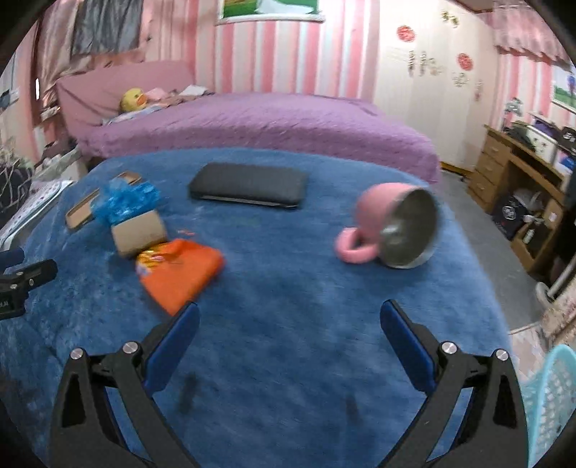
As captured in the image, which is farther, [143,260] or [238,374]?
[143,260]

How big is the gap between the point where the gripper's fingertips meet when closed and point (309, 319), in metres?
0.041

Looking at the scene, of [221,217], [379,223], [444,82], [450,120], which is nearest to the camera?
[379,223]

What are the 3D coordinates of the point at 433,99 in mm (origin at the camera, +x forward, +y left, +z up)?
(1611, -1506, 1423)

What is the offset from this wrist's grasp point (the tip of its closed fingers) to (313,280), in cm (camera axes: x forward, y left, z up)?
(5.7, -2.0, -0.1)

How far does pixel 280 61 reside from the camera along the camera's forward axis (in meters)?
2.076

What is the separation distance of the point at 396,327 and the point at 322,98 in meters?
2.090

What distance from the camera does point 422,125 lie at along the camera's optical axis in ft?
5.982

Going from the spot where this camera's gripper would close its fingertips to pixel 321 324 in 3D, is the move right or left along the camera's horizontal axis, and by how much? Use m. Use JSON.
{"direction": "right", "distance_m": 0.023}

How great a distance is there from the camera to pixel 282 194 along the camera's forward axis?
263 mm

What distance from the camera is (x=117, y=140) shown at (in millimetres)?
868

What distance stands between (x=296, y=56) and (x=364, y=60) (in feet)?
2.699

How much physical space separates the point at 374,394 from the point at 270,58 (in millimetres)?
3004

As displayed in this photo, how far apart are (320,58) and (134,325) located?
9.610 ft

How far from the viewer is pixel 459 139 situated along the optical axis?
1.793 metres

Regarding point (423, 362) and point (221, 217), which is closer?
point (423, 362)

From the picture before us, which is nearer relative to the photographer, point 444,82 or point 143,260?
point 143,260

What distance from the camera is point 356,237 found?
22.3cm

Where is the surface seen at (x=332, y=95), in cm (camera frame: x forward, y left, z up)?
(230.5, -54.1, 173.5)

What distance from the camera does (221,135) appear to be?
0.842 meters

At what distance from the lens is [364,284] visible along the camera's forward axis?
0.183 meters

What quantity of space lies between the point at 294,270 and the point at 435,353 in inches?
5.60

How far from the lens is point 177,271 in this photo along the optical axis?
0.167 metres

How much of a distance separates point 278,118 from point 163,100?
1.578m

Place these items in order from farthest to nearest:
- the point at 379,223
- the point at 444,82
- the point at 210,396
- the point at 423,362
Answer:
the point at 444,82 > the point at 379,223 > the point at 210,396 > the point at 423,362

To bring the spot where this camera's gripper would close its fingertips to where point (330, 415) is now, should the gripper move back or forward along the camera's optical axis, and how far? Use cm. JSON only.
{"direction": "back", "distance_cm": 2.7}

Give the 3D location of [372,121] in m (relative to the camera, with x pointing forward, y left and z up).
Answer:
(0.916, -0.403, 0.554)
